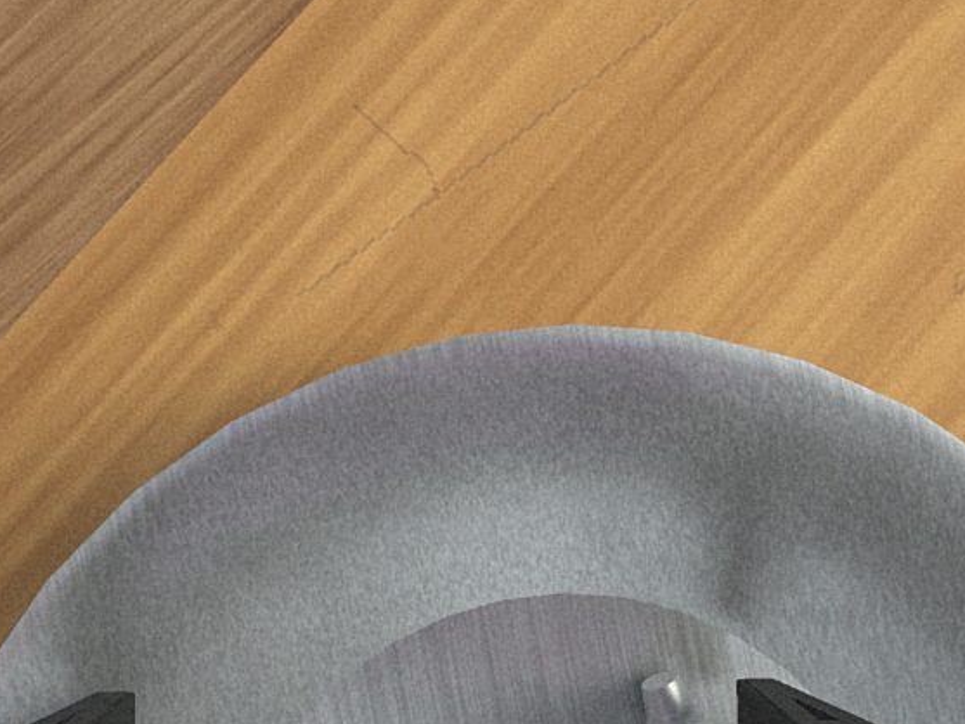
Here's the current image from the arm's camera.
Query: Tell me the end-effector-frame translation to the spot at pixel (x=584, y=570). [millimetres] Roughly is fine.
Result: Move 24mm to the right, 19mm up and 11mm forward.
Query: How far up or down in the gripper frame must the TCP shift to be aligned with the spot at pixel (x=392, y=328)? [millimetres] Roughly is fine.
Result: Target offset 59mm up.
Query: right of the claw: the spot at pixel (x=141, y=118)?
Result: No
Query: gripper pushed 8.7mm where it points... still short of the spot at pixel (x=141, y=118)?
Result: Yes
